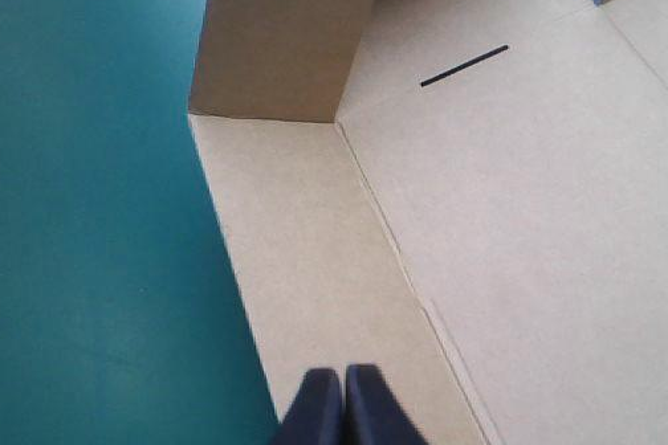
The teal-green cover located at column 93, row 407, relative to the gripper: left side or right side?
left
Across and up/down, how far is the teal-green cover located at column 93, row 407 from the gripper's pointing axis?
left by 134 millimeters, then down by 145 millimeters
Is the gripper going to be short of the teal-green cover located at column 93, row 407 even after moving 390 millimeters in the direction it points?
nope
